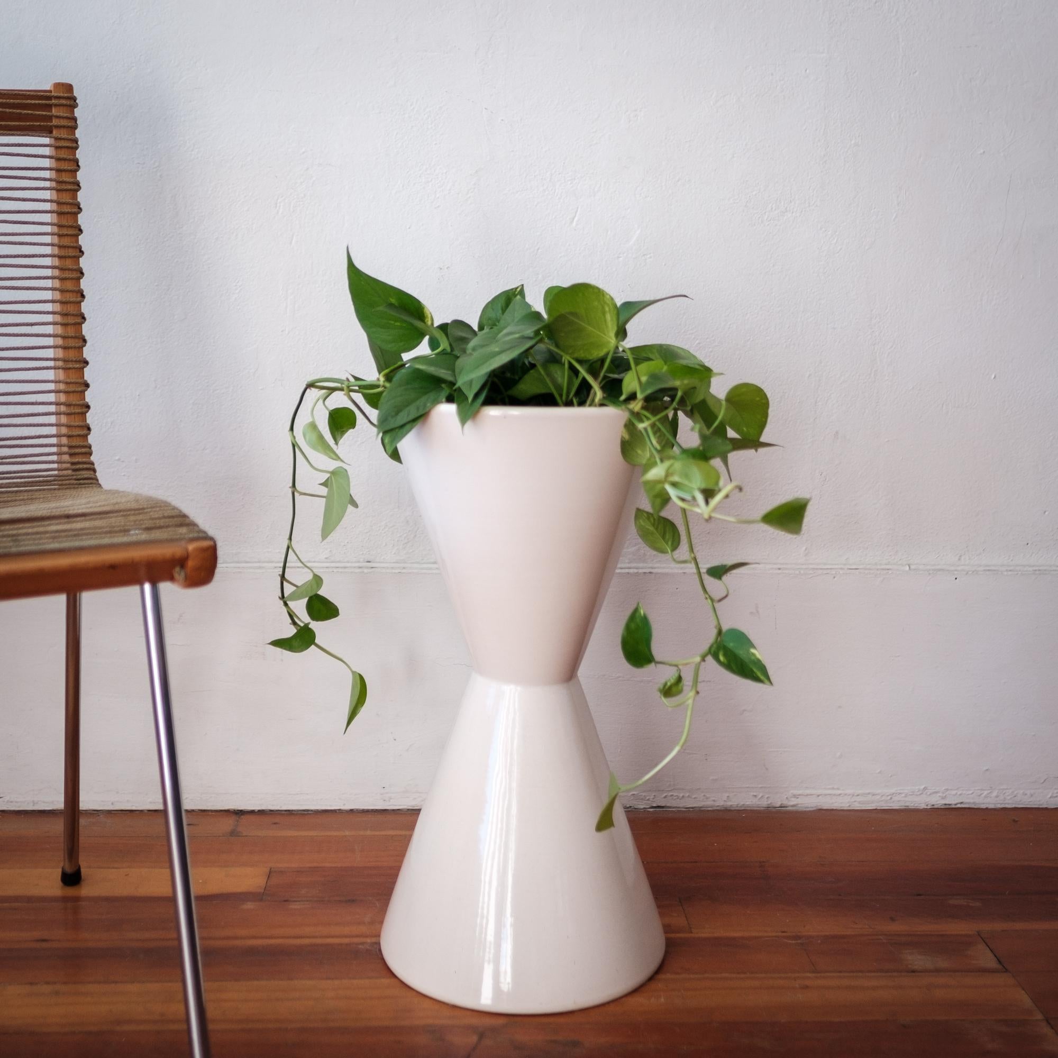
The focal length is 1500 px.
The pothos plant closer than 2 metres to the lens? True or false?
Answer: True.
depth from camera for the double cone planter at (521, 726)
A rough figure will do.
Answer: 1.5 metres.
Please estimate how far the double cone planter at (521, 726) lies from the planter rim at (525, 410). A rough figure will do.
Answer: 0.3 metres.
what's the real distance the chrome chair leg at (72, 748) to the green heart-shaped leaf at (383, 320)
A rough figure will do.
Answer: 0.6 metres.
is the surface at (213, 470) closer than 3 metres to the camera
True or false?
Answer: True.
